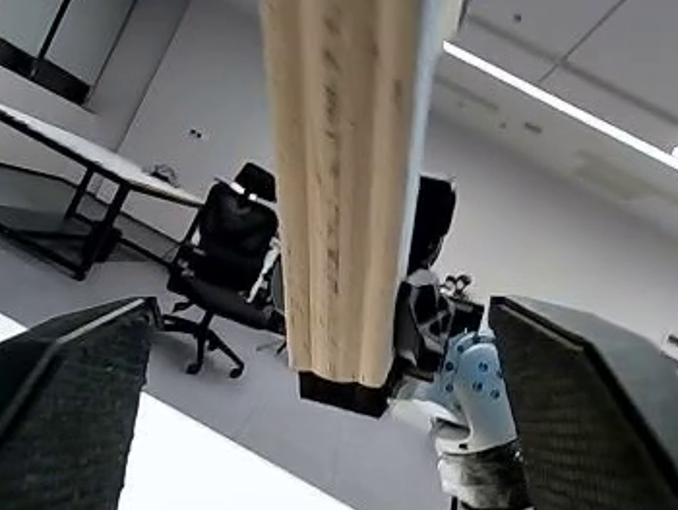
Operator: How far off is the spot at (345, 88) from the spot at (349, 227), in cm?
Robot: 4
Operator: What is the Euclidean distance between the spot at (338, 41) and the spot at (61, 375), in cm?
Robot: 9
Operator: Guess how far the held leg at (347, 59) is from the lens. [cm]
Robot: 13
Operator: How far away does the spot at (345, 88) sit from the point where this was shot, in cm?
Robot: 14
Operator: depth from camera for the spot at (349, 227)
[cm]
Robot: 16
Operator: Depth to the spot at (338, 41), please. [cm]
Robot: 13
